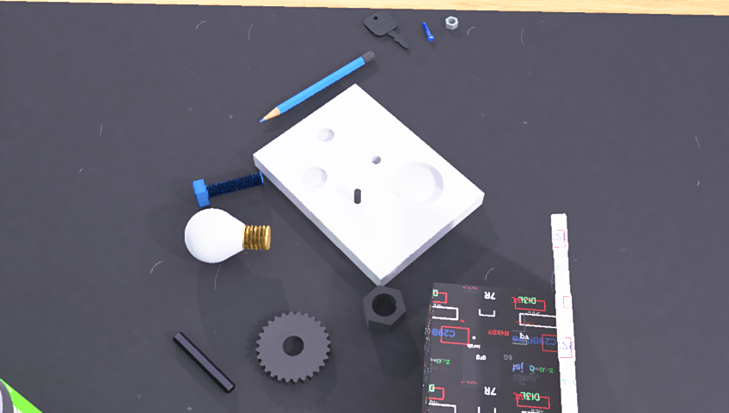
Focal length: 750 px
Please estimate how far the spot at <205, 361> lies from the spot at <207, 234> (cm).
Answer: Approximately 8.2 cm.
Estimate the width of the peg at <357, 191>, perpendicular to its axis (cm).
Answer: Approximately 0.5 cm.
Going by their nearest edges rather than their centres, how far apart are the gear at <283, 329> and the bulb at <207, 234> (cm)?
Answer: Approximately 4.5 cm.
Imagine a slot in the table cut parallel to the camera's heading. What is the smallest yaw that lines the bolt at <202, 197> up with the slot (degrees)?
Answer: Approximately 72 degrees.
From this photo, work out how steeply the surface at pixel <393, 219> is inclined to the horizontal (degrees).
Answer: Approximately 0 degrees.
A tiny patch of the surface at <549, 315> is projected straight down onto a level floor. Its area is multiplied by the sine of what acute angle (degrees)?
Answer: Approximately 90 degrees.
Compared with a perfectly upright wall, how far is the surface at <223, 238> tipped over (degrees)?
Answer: Approximately 44 degrees.
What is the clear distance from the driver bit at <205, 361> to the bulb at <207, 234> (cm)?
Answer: Approximately 4.9 cm.
